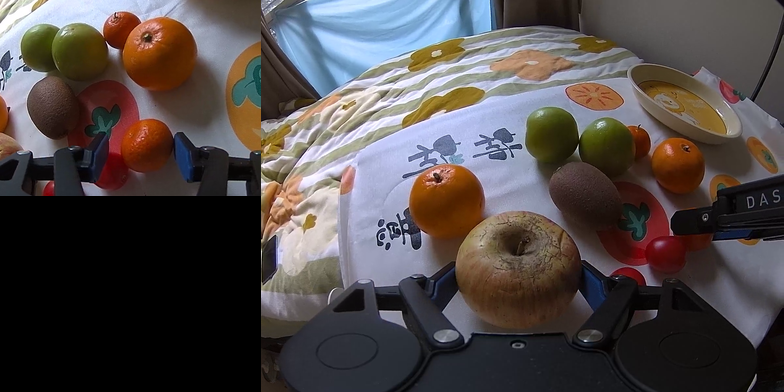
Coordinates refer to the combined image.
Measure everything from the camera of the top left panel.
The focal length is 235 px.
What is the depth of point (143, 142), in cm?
15.1
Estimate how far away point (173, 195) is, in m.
0.155
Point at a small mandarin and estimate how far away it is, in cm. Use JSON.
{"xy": [146, 145], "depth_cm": 15.0}
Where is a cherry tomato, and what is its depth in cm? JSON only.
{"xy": [112, 171], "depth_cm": 16.0}
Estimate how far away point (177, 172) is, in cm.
16.1
